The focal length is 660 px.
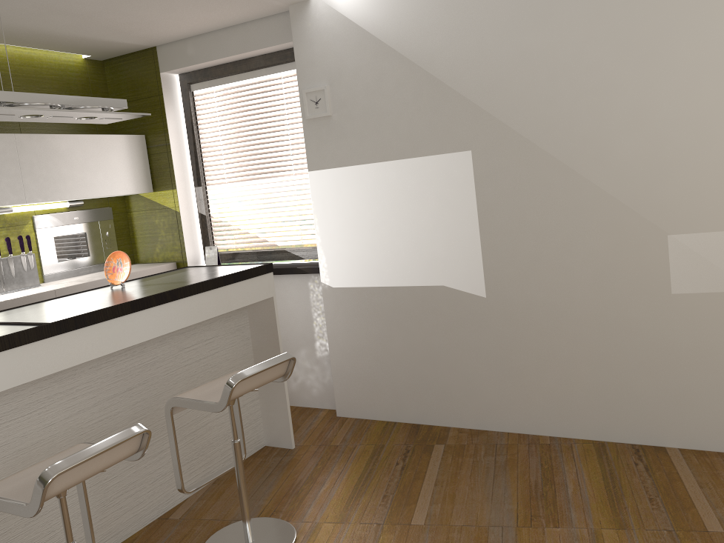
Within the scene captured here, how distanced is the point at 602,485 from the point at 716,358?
864 millimetres

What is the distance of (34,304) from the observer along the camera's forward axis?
10.5 ft

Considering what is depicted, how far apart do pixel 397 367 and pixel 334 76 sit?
1.84m

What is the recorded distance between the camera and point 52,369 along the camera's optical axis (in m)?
2.57

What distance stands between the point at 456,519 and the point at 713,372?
1499 millimetres

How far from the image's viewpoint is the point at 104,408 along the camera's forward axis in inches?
119

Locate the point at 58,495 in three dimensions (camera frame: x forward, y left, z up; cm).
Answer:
(210, 97, -72)

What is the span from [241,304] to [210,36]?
2.07 m

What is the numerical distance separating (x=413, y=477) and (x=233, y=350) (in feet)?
4.09

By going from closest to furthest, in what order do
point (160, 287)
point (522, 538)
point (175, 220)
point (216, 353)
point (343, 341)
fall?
point (522, 538), point (160, 287), point (216, 353), point (343, 341), point (175, 220)

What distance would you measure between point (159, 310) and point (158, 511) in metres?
1.05

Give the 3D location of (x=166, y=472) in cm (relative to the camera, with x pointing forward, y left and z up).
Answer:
(334, 99, -102)

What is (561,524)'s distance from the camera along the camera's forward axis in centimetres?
284

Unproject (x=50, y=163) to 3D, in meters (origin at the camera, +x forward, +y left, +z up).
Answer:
(4.24, 2.01, 0.70)

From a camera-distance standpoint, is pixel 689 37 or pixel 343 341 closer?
pixel 689 37

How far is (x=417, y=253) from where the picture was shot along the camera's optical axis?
3941 mm

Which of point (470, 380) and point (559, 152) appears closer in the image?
point (559, 152)

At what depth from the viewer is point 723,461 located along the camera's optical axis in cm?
324

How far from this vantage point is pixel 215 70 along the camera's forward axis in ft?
15.5

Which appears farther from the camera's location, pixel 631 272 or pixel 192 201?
pixel 192 201

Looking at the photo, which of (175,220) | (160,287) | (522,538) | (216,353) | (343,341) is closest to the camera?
(522,538)

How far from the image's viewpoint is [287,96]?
4.54 meters

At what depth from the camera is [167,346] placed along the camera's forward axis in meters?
3.37
